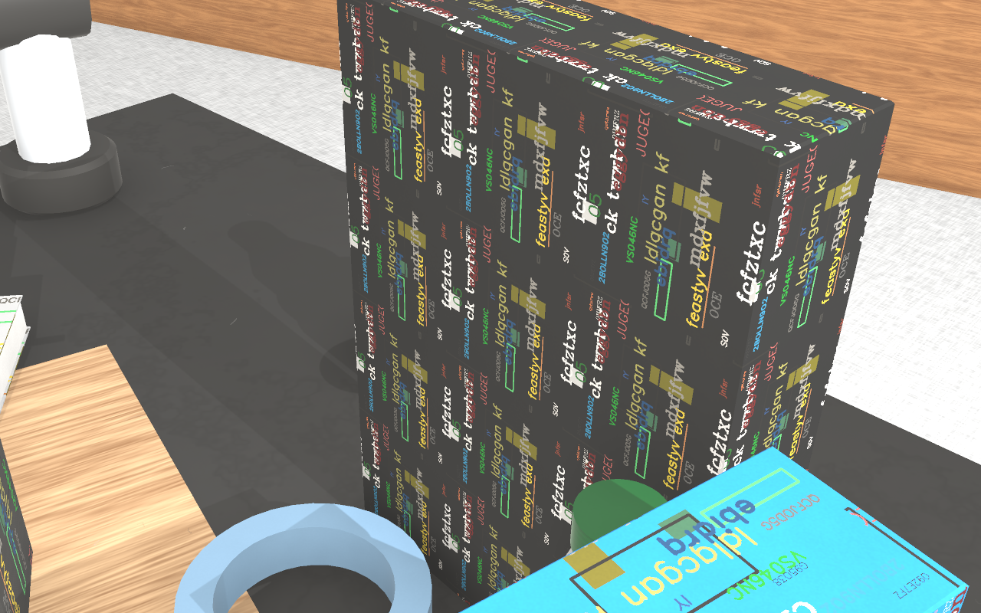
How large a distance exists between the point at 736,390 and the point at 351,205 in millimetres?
188

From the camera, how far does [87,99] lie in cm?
276.1

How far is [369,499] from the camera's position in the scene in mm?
519

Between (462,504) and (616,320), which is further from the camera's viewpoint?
(462,504)

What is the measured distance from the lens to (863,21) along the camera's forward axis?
232.1cm

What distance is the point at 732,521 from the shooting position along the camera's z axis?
0.846 feet

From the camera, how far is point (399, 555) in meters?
0.47

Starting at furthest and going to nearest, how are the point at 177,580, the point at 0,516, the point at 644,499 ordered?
the point at 177,580 → the point at 0,516 → the point at 644,499

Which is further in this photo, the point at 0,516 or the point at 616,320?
the point at 0,516

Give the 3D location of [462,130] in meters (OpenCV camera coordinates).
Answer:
(-0.009, -0.059, 0.365)

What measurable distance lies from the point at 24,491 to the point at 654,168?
38.5 centimetres

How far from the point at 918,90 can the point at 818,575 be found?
2.33m

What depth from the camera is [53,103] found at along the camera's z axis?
754 mm

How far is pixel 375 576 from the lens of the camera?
1.607 ft

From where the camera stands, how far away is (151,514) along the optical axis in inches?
20.74

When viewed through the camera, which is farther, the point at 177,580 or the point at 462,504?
the point at 177,580

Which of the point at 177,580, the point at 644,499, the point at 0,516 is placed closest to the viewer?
the point at 644,499

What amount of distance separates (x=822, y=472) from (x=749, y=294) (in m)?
0.30

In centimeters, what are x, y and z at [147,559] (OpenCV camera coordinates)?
(-15.9, 11.8, 50.2)

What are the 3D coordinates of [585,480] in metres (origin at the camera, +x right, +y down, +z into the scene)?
(0.034, 0.062, 0.385)

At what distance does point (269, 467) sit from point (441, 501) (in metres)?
0.13

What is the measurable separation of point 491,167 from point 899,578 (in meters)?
0.18

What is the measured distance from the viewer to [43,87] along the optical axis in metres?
0.75
